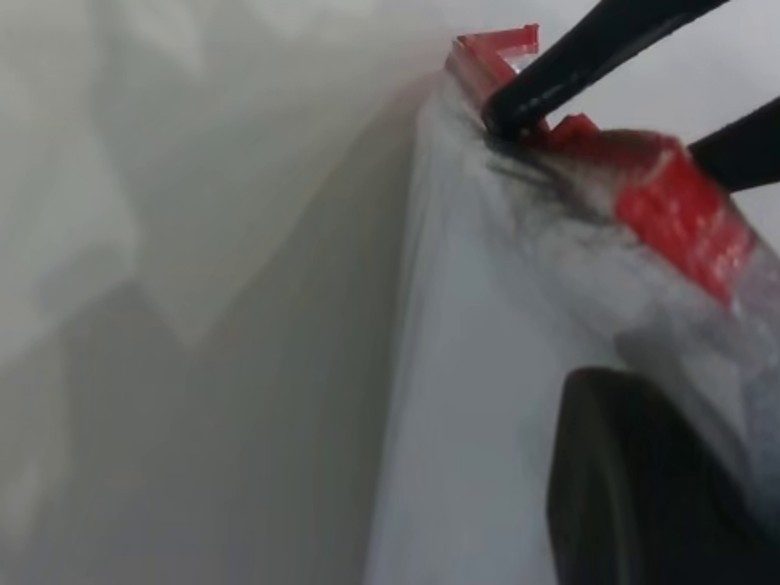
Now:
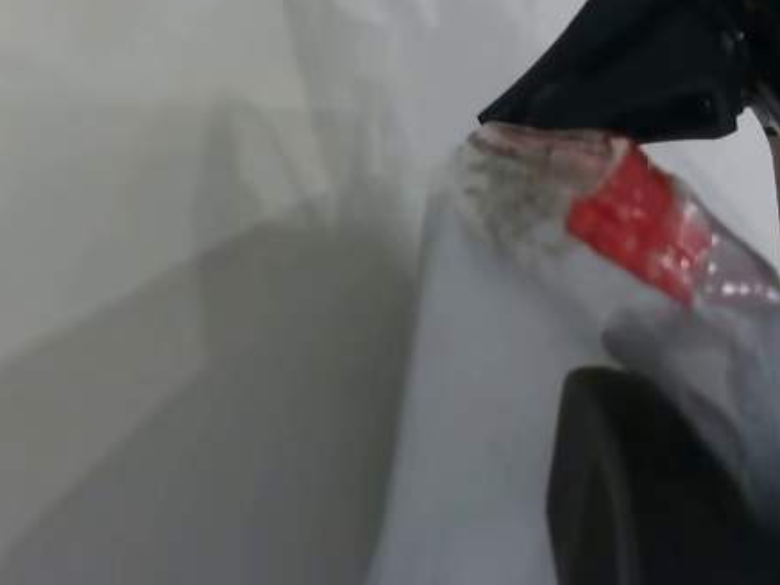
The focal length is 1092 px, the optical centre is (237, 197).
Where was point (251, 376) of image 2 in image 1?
[180, 323]
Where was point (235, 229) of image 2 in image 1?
[152, 151]
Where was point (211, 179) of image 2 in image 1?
[120, 94]
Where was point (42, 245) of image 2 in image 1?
out of view
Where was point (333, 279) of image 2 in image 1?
[281, 191]
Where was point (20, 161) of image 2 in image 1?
out of view
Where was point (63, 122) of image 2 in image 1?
out of view
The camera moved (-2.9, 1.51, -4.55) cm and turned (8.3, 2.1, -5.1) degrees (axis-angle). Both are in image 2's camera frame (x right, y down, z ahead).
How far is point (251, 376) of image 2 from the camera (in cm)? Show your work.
Match in image 1: (180, 323)
Lens distortion: small
With the camera's turn undone = (180, 323) rotated by (-8.3, -2.1, 5.1) degrees = (119, 480)
Shift in x = 119 − 251 = -132 px
Pixels from centre = 119 − 237 = -118 px
Depth = (focal length × move right − pixels from centre × move ahead) ÷ shift = (1092 × (-2.9) − (-118) × (-4.55)) ÷ (-132) = (-3166.8 − 536.9) ÷ (-132) = -3703.7 ÷ (-132) = 28.1 cm
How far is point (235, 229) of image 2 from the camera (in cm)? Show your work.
Match in image 1: (152, 151)
Lens distortion: small
With the camera's turn undone = (152, 151) rotated by (-8.3, -2.1, 5.1) degrees = (109, 300)
Shift in x = 109 − 235 = -126 px
Pixels from centre = 109 − 237 = -128 px
Depth = (focal length × move right − pixels from centre × move ahead) ÷ shift = (1092 × (-2.9) − (-128) × (-4.55)) ÷ (-126) = (-3166.8 − 582.4) ÷ (-126) = -3749.2 ÷ (-126) = 29.8 cm
